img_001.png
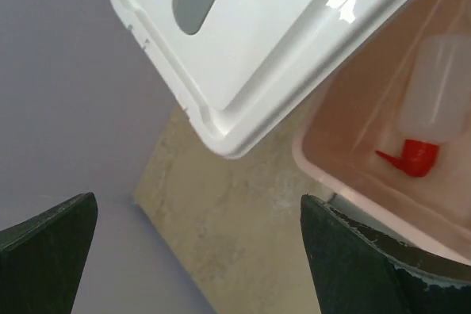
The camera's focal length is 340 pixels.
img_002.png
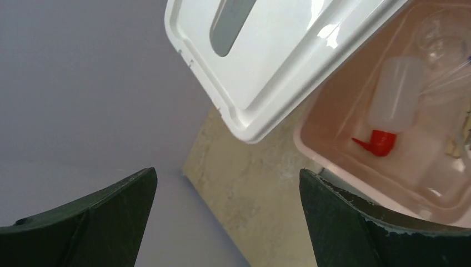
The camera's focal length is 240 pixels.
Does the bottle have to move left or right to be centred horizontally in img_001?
left
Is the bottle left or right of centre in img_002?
right
